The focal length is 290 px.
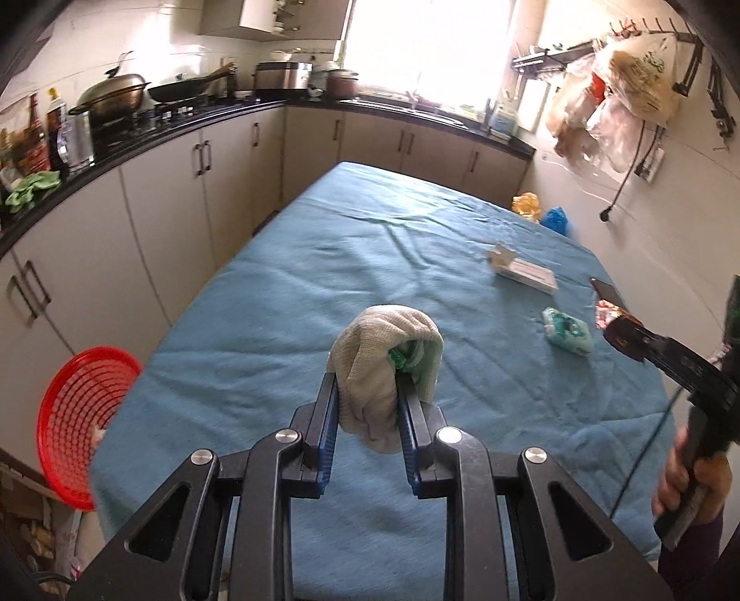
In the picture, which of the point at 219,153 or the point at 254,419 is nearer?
the point at 254,419

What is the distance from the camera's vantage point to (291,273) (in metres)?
0.30

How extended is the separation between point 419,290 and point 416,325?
21.5 cm

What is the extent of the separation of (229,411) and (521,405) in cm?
25.2

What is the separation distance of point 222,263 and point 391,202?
110.5 cm

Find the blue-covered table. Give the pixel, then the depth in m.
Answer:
(324, 287), 0.293 m

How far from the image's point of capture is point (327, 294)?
0.944 feet

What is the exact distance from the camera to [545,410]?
22.9 cm

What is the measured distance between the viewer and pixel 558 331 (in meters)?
0.29

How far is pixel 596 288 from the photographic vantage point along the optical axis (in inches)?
17.28

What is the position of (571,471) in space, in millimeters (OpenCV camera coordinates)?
(190, 152, 181)

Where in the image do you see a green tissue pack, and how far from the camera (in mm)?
[567, 331], 296 mm

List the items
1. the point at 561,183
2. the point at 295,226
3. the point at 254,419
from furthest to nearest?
the point at 561,183, the point at 295,226, the point at 254,419

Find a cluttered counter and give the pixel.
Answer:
[139,134]

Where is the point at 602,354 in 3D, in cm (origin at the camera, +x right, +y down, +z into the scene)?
(34.1, 6.9, 30.5)

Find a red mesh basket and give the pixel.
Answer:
(79, 416)

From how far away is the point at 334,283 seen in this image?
0.30 metres

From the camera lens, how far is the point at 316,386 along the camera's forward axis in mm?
213

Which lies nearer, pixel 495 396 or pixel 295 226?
pixel 495 396

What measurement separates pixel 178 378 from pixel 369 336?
179 millimetres

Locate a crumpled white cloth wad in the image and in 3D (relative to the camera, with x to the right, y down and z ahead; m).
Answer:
[384,365], at (0.006, 0.022, 0.104)

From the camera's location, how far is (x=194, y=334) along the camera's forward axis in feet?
0.72
